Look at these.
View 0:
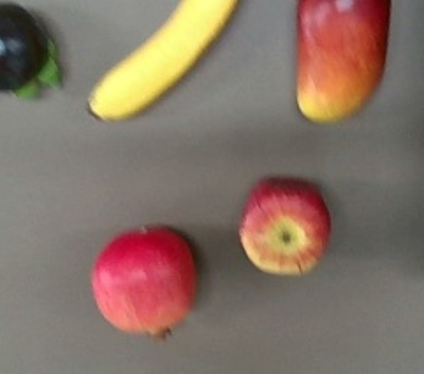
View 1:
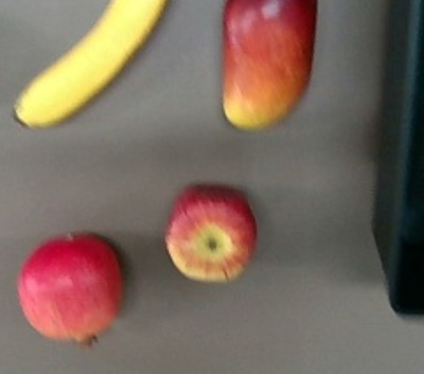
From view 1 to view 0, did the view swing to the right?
no
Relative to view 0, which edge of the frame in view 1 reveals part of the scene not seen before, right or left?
right
